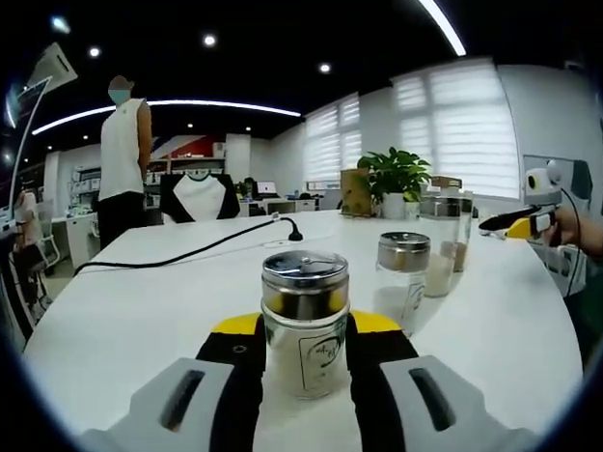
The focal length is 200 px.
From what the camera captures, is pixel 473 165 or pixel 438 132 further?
pixel 438 132

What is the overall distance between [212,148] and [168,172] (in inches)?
50.53

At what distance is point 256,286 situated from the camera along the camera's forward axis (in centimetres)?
26.0

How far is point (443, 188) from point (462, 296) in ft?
5.61

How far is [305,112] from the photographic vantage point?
13.021 feet

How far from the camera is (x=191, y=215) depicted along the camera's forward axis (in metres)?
0.92

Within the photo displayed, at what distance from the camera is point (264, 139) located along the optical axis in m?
5.38

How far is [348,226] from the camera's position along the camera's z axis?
28.39 inches

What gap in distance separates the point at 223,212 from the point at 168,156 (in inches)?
164.13

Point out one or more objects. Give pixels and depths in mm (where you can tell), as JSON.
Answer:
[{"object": "black cable", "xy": [185, 254]}, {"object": "white table", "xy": [118, 324]}, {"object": "short glass seasoning bottle", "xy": [304, 285]}, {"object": "potted plant", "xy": [397, 174], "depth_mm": 842}, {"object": "person", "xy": [123, 150]}]

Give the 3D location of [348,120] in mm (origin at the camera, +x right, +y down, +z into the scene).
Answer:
(809, -1834, 3118)

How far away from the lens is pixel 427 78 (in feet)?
5.71

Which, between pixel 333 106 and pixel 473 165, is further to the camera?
pixel 333 106

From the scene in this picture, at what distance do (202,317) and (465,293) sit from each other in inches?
12.57

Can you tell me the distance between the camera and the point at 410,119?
214.0 cm

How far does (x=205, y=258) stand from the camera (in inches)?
14.44

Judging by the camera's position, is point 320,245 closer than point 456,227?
No

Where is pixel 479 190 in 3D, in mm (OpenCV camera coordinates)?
(1955, -387, 1575)
